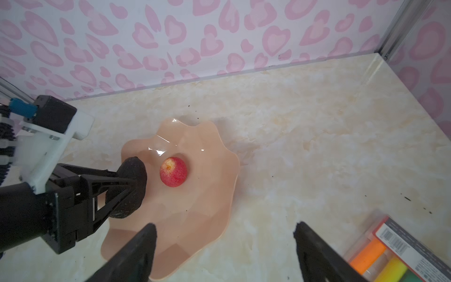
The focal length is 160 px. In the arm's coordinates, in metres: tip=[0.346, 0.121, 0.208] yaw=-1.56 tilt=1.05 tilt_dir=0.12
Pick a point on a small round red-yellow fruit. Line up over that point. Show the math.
Small round red-yellow fruit: at (173, 172)
Spot straight below the gripper: (246, 243)
Offset right in the image ≈ -0.120 m
Offset up in the image ≈ 0.104 m
Image right, in the arm's axes = (cos(yaw), sin(yaw)) = (cos(-1.56), sin(-1.56)) = (0.011, -1.000)
Image up, in the arm's axes = (-sin(yaw), cos(yaw)) = (1.000, 0.011)
Move = offset right × image right + offset up × image up = -0.120 × (0.011, -1.000) + 0.104 × (1.000, 0.011) = (0.103, 0.121) m
Target = tip + move = (0.346, 0.121) + (0.103, 0.121) = (0.449, 0.242) m
Distance to move = √(0.103² + 0.121²) = 0.159 m
Lined up to begin with (within 0.02 m)? 0.159 ≥ 0.02, so no
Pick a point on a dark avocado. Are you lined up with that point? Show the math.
Dark avocado: at (138, 172)
Spot straight below the gripper: (246, 243)
Offset right in the image ≈ -0.169 m
Offset up in the image ≈ 0.096 m
Image right, in the arm's axes = (cos(yaw), sin(yaw)) = (cos(-1.56), sin(-1.56)) = (0.011, -1.000)
Image up, in the arm's axes = (-sin(yaw), cos(yaw)) = (1.000, 0.011)
Move = offset right × image right + offset up × image up = -0.169 × (0.011, -1.000) + 0.096 × (1.000, 0.011) = (0.094, 0.170) m
Target = tip + move = (0.346, 0.121) + (0.094, 0.170) = (0.440, 0.291) m
Distance to move = √(0.094² + 0.170²) = 0.194 m
Lined up (within 0.02 m)? 0.194 ≥ 0.02, so no
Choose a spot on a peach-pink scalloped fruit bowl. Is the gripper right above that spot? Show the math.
Peach-pink scalloped fruit bowl: at (207, 195)
Spot straight below the gripper: (246, 243)
Offset right in the image ≈ -0.064 m
Offset up in the image ≈ 0.071 m
Image right, in the arm's axes = (cos(yaw), sin(yaw)) = (cos(-1.56), sin(-1.56)) = (0.011, -1.000)
Image up, in the arm's axes = (-sin(yaw), cos(yaw)) = (1.000, 0.011)
Move = offset right × image right + offset up × image up = -0.064 × (0.011, -1.000) + 0.071 × (1.000, 0.011) = (0.070, 0.065) m
Target = tip + move = (0.346, 0.121) + (0.070, 0.065) = (0.416, 0.186) m
Distance to move = √(0.070² + 0.065²) = 0.096 m
Lined up (within 0.02 m)? 0.096 ≥ 0.02, so no
